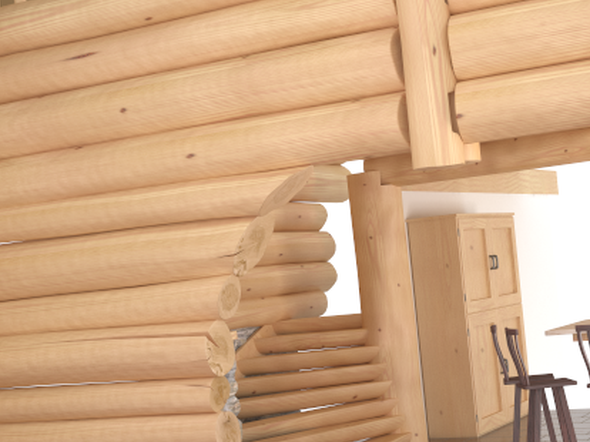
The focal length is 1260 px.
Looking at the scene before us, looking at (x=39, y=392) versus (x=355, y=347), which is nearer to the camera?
(x=39, y=392)

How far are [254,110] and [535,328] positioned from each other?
27.5 ft

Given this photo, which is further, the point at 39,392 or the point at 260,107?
the point at 39,392

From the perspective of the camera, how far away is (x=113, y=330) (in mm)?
10649

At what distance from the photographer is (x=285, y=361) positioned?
42.3ft

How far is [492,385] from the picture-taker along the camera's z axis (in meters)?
14.0

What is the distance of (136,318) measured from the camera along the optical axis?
34.7 feet

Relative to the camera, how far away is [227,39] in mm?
10042

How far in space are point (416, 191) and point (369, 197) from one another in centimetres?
126

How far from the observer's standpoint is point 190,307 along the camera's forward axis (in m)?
10.3

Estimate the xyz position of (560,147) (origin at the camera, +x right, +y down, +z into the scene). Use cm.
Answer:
(255, -70, 1208)

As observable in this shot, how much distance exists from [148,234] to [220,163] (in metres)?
0.96

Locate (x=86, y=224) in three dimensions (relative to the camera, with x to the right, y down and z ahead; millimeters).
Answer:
(-1759, 35, 10748)

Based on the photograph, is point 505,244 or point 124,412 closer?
point 124,412

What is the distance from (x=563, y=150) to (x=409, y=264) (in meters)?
2.42

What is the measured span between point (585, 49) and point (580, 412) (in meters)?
6.86

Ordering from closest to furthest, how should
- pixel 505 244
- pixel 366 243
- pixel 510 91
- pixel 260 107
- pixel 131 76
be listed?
pixel 510 91 < pixel 260 107 < pixel 131 76 < pixel 366 243 < pixel 505 244

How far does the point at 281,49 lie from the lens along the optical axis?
9.90 metres

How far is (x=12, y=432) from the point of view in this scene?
11128 mm

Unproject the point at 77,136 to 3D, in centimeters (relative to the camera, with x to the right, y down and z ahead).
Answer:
(-183, -71, 1078)

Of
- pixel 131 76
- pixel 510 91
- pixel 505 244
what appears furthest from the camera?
pixel 505 244

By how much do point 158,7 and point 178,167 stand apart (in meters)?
1.31

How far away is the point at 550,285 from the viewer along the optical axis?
17935 millimetres
